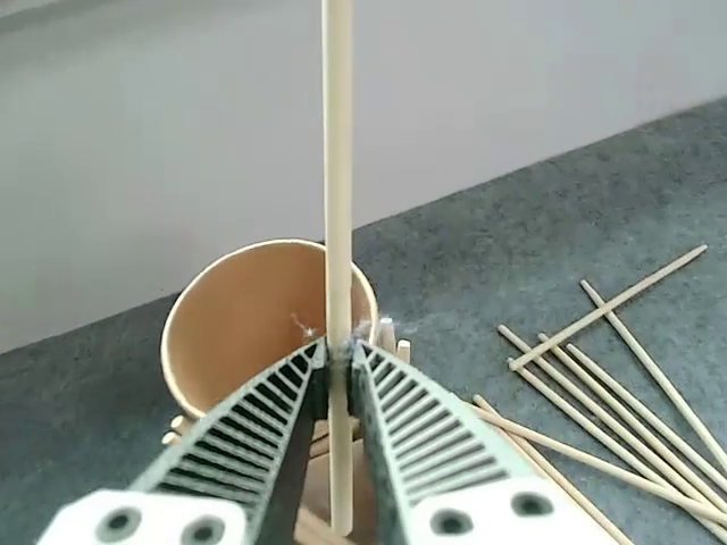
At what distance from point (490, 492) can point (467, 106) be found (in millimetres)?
392

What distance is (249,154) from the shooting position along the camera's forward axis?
379mm

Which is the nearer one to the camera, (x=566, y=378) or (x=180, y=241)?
(x=566, y=378)

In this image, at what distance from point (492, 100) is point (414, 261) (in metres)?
0.151

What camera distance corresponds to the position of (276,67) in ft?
1.122

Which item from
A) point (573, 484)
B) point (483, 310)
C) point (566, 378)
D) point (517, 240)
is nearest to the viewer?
point (573, 484)

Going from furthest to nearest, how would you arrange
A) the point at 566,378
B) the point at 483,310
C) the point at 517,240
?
the point at 517,240 → the point at 483,310 → the point at 566,378

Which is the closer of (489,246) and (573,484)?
(573,484)

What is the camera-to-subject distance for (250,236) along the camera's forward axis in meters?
0.430

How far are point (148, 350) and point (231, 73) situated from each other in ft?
0.725

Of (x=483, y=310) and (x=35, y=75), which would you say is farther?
(x=483, y=310)

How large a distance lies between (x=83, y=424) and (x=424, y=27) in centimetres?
37.4

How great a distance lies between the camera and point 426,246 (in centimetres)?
41.6

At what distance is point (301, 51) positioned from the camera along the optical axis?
34.1cm

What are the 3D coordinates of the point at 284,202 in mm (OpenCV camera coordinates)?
(-64, -58, 420)

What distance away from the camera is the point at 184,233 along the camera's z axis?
1.325 feet

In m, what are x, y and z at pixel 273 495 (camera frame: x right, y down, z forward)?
(-0.015, 0.037, 0.085)

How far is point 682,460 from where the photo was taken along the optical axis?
0.943 feet

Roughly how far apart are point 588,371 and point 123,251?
1.126ft

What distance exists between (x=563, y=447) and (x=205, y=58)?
0.317 meters

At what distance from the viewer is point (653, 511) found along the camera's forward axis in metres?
0.273

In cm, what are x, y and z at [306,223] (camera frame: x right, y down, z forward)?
(-4.9, -4.4, 44.2)

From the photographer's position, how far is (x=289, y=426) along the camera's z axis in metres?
0.100
